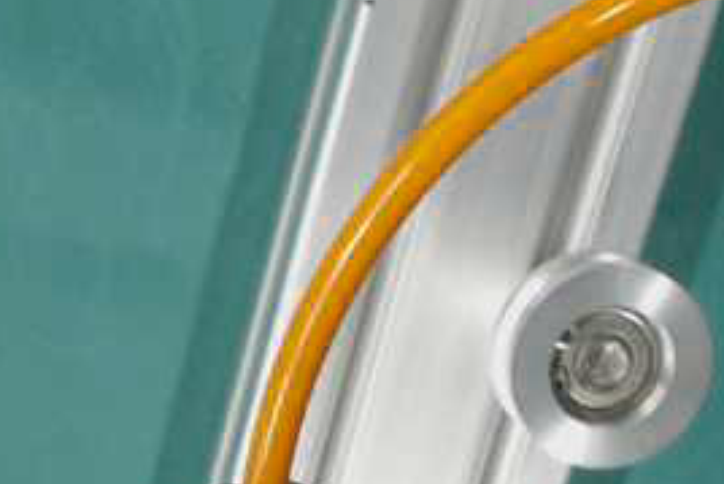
the small silver pulley width: 3.3 cm
the small silver pulley depth from viewpoint: 26.8 cm
